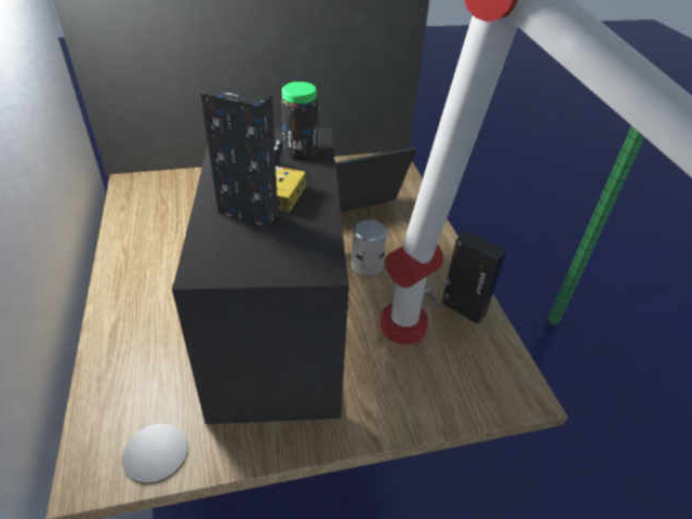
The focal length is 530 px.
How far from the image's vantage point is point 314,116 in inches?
35.28

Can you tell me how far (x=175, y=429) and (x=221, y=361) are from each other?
0.190 metres

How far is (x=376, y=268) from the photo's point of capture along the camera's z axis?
118.4cm

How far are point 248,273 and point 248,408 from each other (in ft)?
0.924

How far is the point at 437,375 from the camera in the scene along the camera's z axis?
99.8 centimetres

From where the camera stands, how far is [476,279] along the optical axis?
40.96 inches

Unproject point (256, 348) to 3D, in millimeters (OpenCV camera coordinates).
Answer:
(-132, 132, 780)

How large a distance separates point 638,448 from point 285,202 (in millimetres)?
1695

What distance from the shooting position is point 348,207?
1.367 meters

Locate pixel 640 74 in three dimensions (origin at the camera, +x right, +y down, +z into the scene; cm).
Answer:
(29.9, -18.8, 53.3)

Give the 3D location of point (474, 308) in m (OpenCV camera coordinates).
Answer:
(0.263, 0.101, 1.084)

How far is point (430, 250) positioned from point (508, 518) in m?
1.163

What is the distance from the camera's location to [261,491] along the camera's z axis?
5.507 feet

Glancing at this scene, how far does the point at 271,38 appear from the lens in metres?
1.321

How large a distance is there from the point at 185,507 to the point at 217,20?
1.401 m

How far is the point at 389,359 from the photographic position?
1022 mm

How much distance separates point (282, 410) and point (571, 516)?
4.101 feet

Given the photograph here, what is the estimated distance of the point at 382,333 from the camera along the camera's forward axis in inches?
42.17
